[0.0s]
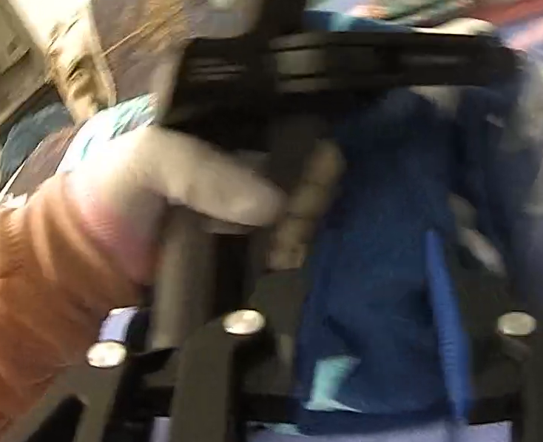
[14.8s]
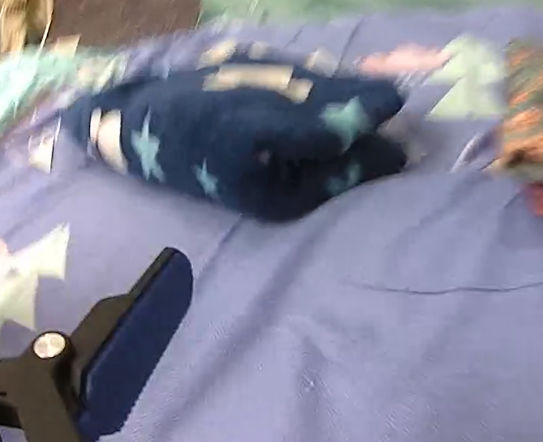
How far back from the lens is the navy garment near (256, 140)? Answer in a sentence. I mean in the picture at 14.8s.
The navy garment near (256, 140) sits about 304 mm away.

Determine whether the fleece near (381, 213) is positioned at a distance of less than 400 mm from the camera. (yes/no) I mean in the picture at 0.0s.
Yes

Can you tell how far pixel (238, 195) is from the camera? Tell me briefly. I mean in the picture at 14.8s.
312 mm or so.

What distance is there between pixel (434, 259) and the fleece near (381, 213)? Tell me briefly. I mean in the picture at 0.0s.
~89 mm

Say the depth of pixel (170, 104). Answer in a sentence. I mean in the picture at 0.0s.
That's 159 mm.

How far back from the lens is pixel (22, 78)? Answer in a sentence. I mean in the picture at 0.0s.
The depth is 3554 mm.

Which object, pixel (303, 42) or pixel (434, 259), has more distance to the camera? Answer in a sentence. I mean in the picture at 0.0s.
Pixel (303, 42) is the farther one.

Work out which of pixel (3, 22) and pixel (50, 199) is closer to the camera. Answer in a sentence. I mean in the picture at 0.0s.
Pixel (50, 199) is closer to the camera.

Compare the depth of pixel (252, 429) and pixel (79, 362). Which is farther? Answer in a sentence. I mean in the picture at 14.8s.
I think pixel (252, 429).

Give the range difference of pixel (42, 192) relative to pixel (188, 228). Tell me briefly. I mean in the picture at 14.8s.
Estimated 114 mm.

